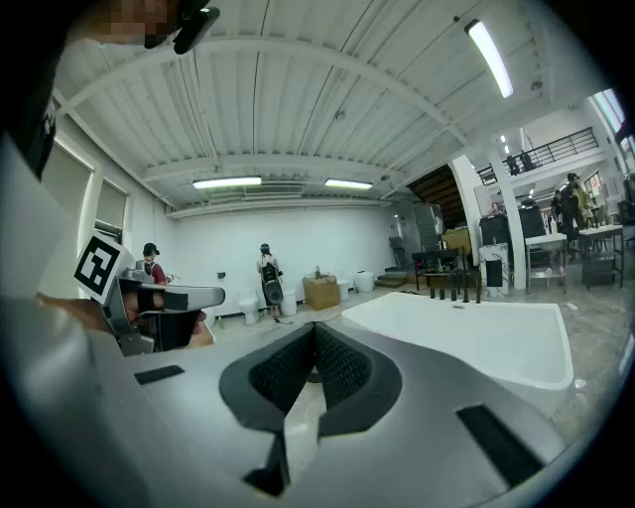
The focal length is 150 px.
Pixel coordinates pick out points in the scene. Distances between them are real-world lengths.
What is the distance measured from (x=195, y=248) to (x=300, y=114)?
3.512 meters

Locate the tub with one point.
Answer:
(477, 341)

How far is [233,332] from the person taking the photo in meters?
2.328

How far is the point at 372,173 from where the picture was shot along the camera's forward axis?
3.027 meters

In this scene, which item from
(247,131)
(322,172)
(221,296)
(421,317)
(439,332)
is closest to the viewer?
(221,296)

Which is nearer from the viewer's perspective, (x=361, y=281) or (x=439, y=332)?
(x=439, y=332)

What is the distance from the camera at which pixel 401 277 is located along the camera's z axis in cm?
392.6

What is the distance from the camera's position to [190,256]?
2966mm

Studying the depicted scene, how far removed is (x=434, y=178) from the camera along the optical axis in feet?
10.361

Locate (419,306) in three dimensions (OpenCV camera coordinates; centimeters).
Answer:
(96.2, 51.0, 120.6)

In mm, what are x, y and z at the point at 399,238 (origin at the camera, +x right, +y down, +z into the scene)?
(2995, -479, 5029)

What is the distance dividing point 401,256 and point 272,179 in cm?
466.2

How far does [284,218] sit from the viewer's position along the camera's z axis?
152.64 inches

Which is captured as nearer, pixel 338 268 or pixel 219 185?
pixel 219 185

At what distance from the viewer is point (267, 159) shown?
2.186 meters

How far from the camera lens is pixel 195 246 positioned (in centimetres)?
304.5

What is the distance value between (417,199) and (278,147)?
5.207 meters

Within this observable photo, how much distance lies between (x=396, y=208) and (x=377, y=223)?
52.54 inches

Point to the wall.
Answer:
(230, 246)
